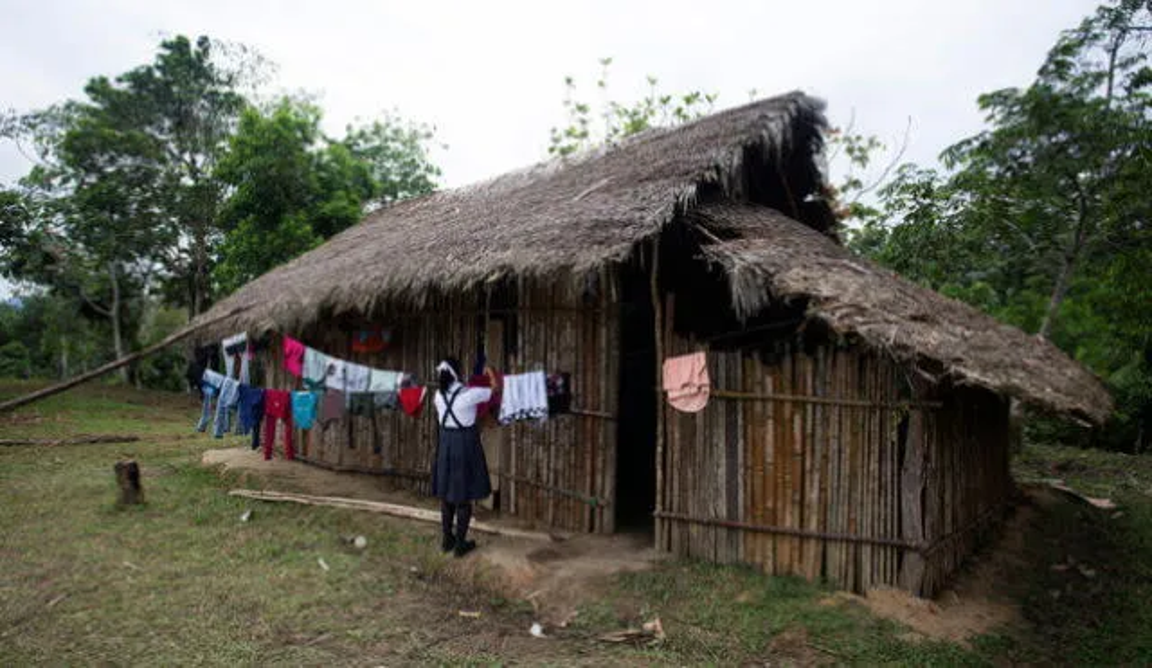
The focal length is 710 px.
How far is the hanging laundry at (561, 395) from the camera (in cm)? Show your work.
Endpoints: (557, 371), (560, 414)
True size ≈ 39.4 cm
Apparent size = √((560 − 557)² + (414 − 371)²) = 43 px
Distance = focal length × true size ÷ apparent size = 710 × 39.4 ÷ 43 = 650.6 cm
